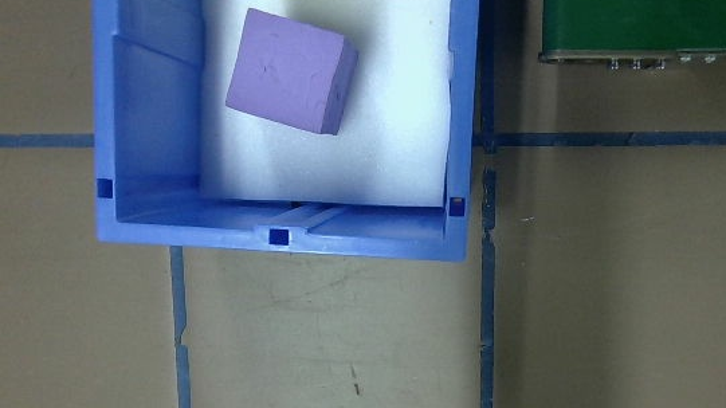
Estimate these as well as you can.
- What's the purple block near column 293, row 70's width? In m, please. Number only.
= 0.070
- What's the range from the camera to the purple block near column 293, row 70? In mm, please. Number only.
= 377
